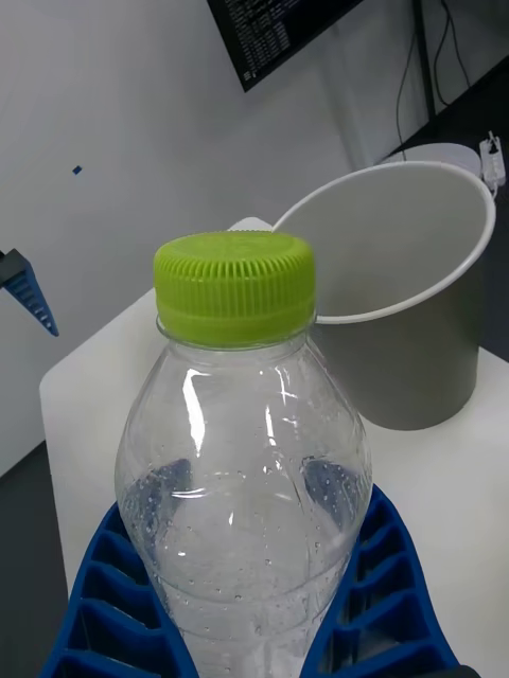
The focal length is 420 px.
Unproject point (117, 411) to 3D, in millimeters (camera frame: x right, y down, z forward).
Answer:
(-233, 122, 731)

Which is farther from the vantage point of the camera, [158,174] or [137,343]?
[158,174]

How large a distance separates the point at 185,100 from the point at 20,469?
1851 mm

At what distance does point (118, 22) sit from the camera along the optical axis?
1374mm

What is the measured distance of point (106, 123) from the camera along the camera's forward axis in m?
1.49

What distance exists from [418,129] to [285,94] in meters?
0.88

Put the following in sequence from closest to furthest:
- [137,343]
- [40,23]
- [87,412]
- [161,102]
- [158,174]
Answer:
[87,412], [137,343], [40,23], [161,102], [158,174]

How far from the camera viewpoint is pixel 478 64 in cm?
219.0

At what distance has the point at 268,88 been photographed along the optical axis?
1728 millimetres

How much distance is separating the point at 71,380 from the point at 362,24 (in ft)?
6.37

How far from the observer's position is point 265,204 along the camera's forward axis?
78.68 inches

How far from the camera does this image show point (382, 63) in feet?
6.34

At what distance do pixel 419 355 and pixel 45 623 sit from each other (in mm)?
1743

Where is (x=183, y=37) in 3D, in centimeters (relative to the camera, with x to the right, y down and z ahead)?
(-23.9, -110.1, 148.6)

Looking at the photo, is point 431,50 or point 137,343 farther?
point 431,50

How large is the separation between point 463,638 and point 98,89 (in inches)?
67.60

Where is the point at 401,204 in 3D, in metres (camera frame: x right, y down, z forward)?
(0.159, -0.145, 0.437)

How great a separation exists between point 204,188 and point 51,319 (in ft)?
4.90

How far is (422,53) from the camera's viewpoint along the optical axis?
1987mm

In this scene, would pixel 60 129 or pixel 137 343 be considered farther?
pixel 60 129

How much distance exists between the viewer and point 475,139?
6.474ft

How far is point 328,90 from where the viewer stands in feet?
6.12

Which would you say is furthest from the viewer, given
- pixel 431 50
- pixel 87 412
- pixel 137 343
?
pixel 431 50
